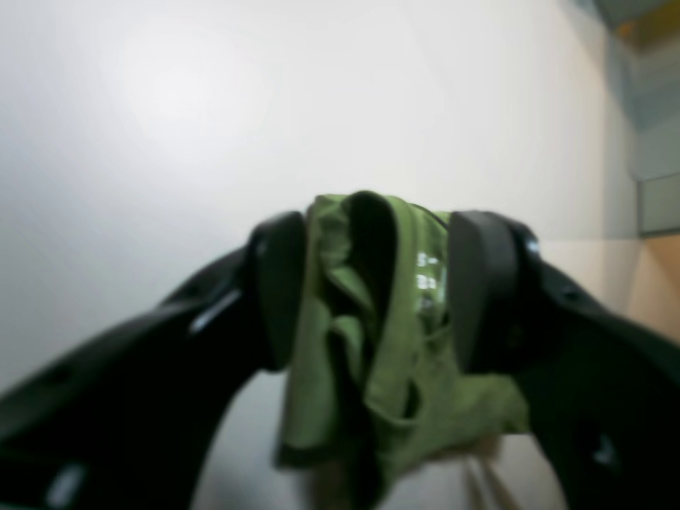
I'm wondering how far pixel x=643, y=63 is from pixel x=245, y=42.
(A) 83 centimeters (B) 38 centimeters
(A)

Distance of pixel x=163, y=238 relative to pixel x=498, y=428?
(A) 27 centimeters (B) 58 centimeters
(A)

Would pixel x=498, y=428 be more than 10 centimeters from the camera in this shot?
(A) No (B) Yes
(B)

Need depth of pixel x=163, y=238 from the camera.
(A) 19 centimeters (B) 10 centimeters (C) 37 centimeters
(A)

